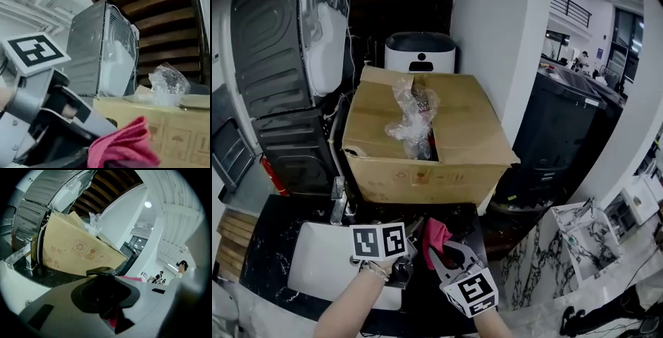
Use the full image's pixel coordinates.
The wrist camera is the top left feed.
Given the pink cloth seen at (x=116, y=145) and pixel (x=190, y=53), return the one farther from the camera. pixel (x=190, y=53)
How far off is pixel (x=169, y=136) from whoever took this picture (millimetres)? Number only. 247
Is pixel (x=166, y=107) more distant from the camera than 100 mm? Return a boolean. True
